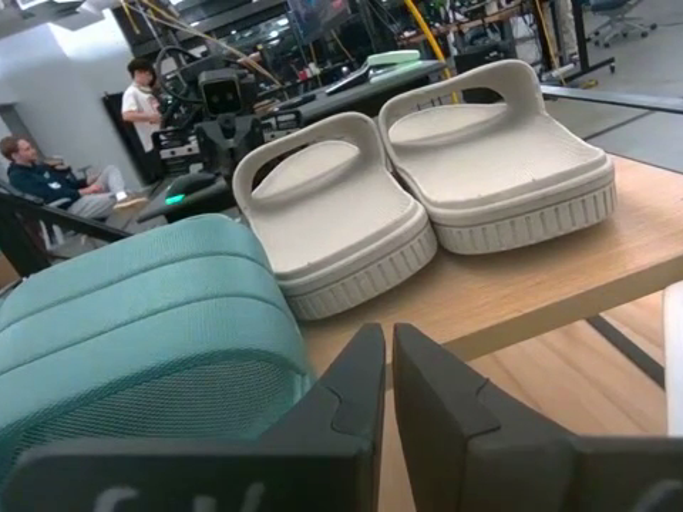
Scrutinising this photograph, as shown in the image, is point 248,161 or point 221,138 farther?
point 221,138

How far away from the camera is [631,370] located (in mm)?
302

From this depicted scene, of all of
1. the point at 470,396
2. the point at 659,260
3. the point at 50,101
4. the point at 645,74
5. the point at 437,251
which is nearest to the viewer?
the point at 470,396

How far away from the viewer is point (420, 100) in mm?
316

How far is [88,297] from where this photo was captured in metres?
0.15

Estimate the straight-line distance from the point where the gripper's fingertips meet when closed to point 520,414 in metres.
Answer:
0.05

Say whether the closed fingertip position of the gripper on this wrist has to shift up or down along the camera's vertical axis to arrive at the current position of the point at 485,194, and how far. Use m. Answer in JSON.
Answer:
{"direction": "up", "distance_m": 0.045}

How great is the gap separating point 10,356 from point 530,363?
0.32 m

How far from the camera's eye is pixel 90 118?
4635 millimetres

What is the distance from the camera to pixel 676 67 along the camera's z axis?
12.186 feet

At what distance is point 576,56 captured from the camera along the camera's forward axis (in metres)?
4.57

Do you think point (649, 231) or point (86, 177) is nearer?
point (649, 231)

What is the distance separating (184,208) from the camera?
1.06 metres

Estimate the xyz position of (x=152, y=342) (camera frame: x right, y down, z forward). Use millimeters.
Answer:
(-51, 23, 125)

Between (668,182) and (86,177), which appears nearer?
(668,182)

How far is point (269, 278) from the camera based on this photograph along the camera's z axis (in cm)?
16.4

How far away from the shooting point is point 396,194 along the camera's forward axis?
0.23 meters

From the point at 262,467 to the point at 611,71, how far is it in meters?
5.26

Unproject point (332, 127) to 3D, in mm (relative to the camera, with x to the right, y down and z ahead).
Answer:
(-6, -82, 295)

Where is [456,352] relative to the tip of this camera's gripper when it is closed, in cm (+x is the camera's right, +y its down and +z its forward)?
(2.8, 1.5, 5.1)

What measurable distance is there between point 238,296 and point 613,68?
5.24 metres

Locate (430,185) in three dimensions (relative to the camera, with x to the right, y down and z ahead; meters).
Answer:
(0.043, -0.034, 0.224)

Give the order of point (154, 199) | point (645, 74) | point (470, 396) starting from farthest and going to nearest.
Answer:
1. point (645, 74)
2. point (154, 199)
3. point (470, 396)

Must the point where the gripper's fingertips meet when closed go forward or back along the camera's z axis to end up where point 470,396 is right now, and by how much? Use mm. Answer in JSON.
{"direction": "back", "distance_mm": 40}

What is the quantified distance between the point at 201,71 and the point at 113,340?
0.53m

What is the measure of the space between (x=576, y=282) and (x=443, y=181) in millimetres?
85

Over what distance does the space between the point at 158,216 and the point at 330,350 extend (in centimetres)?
99.7
